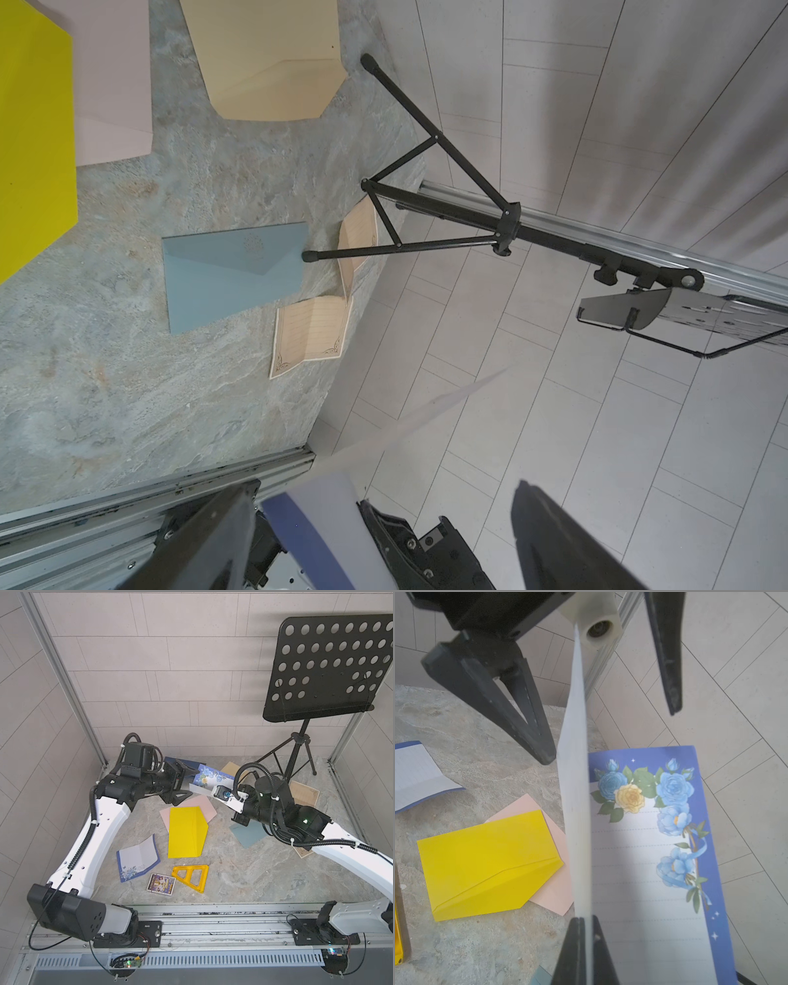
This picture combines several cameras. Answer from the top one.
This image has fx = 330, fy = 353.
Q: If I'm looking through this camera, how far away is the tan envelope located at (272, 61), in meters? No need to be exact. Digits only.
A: 0.38
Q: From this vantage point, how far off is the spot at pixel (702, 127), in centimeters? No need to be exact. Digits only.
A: 45
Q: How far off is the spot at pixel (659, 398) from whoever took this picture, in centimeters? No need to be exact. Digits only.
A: 66
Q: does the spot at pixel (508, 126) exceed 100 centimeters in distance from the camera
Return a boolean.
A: False
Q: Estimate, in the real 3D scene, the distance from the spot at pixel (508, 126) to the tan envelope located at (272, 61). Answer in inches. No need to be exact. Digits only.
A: 16
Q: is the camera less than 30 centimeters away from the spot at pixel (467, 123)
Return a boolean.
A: False
